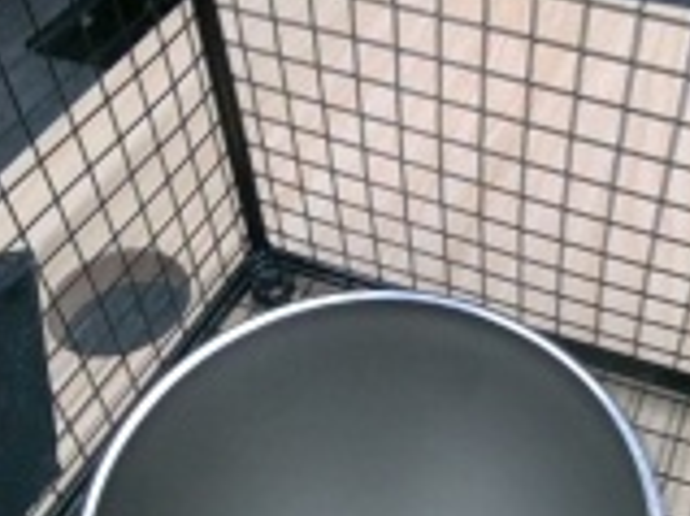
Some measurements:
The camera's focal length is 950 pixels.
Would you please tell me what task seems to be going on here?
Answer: No clear task can be made out from this picture alone.
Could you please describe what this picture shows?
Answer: A blurry view shows a large dark round object with a shiny pale rim in front of black wire mesh panels, with light wood-like surfaces and a dark round opening or patch behind the mesh.
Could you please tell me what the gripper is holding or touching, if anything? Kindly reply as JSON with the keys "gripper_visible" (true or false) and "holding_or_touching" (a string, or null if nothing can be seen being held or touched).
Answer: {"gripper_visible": false, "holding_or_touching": null}
Camera-to-dark round disc at (123,297) range?
Answer: approx. 33.8 centimeters
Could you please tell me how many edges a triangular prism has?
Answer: Nine edges
